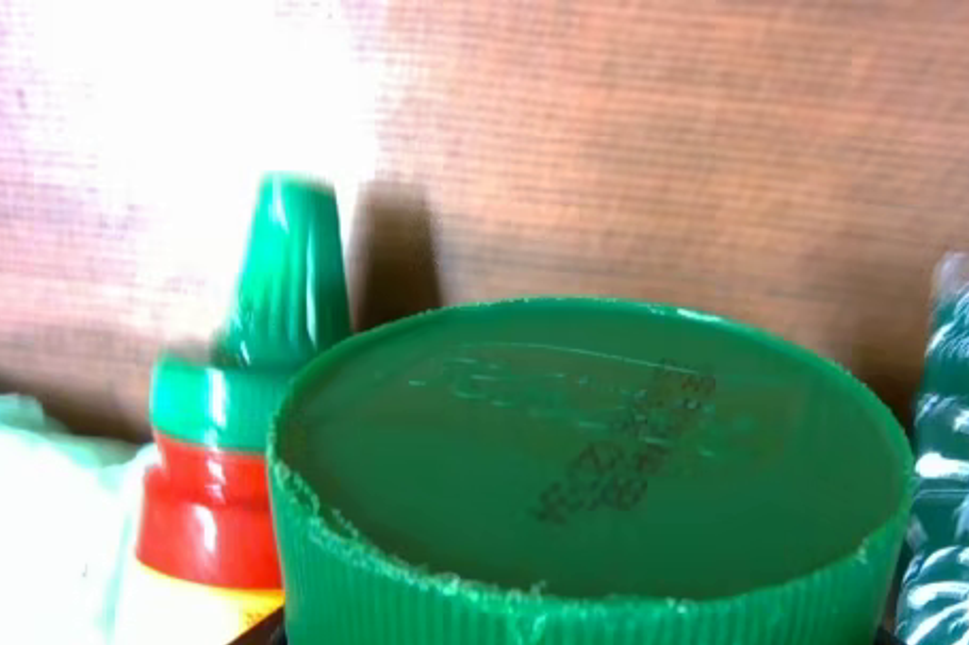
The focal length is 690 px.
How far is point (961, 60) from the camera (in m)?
0.12
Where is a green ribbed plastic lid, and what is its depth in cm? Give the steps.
Pixel: (590, 480)
Edge pixels: (277, 532), (901, 532)
Span in the image = 901 − 277 = 624 px
Physical span ≈ 5.6 cm
Distance from the camera = focal length × physical span ÷ span in the image = 690 × 5.6 ÷ 624 = 6.2 cm
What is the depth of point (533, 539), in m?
0.06
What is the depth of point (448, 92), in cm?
12.7
